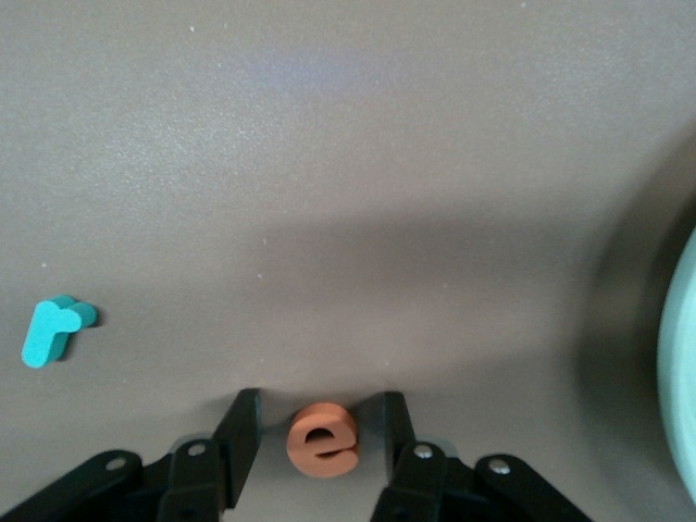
[INFO] estimated depth of the spot at (500, 60): 5 inches
[INFO] which nearer the spot at (124, 485) or the spot at (270, 230): The spot at (124, 485)
[INFO] depth at the spot at (389, 278): 6 inches
[INFO] the spot at (202, 135) depth: 5 inches
[INFO] distance camera to the spot at (177, 51): 5 inches
